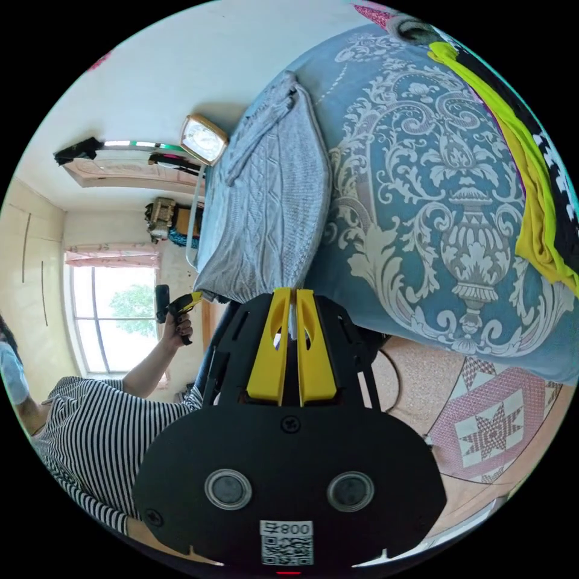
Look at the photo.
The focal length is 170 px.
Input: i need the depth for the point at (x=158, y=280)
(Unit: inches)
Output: It's roughly 117.2in from the lens.
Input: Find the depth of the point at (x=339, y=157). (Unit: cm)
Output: Somewhere near 24.3cm.
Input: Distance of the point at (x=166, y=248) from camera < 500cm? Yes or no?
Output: yes
